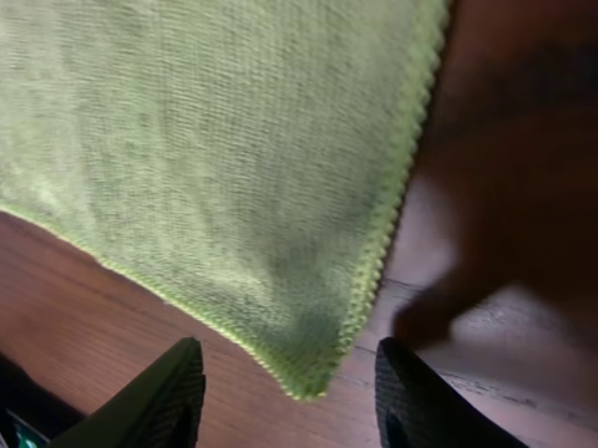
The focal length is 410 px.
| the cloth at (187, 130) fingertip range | 64 mm |
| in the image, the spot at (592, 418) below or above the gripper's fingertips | below |
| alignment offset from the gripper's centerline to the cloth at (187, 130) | left 25 mm, up 50 mm |
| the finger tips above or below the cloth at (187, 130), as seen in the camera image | below |
